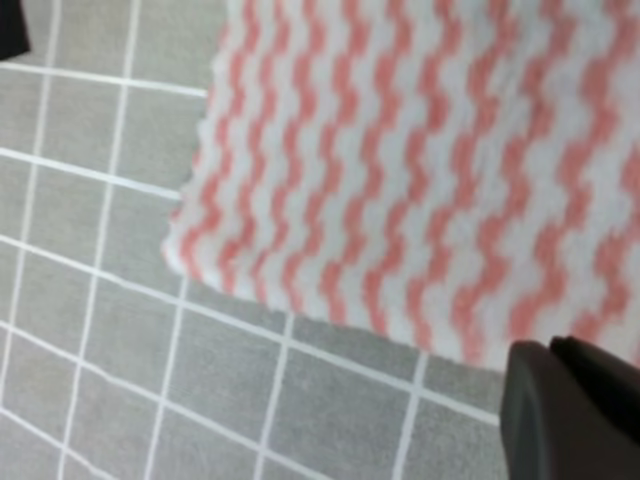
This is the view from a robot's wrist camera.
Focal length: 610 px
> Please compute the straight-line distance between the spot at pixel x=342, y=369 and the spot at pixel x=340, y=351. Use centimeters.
Looks like 0.6 cm.
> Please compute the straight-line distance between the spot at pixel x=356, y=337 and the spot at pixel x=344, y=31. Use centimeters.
Looks like 9.7 cm.
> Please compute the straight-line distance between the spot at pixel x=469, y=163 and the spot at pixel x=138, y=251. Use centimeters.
Looks like 13.3 cm.
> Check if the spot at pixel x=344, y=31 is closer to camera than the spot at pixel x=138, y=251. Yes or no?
Yes.
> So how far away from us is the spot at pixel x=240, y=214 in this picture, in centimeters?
Its depth is about 21.0 cm.
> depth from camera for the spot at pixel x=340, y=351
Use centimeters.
19.8 cm from the camera.
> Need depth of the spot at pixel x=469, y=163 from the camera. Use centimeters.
Roughly 17.3 cm from the viewpoint.
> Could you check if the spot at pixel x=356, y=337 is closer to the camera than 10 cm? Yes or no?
No.
